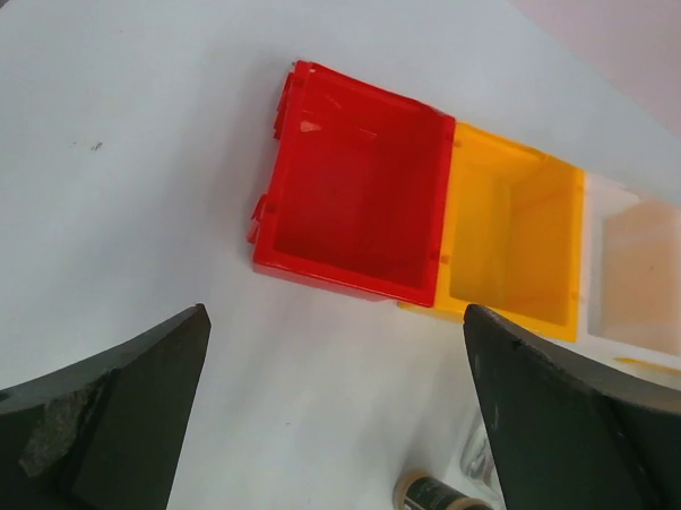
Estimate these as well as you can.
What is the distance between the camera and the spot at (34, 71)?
It's 30.7 centimeters away.
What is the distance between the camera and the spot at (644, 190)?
It's 49.3 centimeters away.
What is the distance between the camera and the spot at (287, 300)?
It's 33.7 centimeters away.
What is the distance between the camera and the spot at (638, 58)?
It's 47.0 centimeters away.
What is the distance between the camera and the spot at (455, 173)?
It's 32.4 centimeters away.
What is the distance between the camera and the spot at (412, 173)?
It's 35.0 centimeters away.
